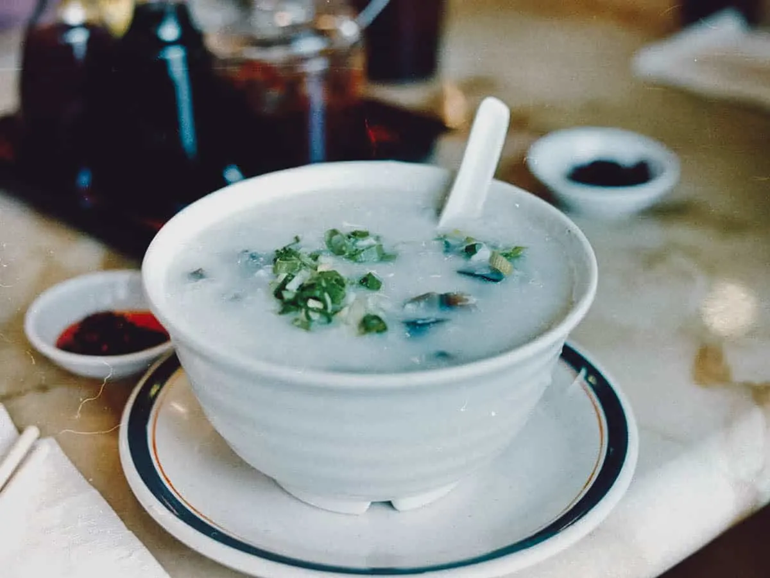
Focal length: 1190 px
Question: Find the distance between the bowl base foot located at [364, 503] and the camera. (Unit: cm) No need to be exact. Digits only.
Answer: 45

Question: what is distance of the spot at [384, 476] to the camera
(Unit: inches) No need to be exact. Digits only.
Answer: 17

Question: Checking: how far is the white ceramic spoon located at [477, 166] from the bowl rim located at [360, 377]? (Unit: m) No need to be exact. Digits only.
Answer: 0.17

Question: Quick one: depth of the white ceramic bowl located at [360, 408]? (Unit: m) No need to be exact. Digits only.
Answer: 0.40

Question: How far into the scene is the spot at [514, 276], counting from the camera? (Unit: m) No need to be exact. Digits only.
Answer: 0.47

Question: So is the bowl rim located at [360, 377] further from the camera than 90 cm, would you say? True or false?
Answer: false

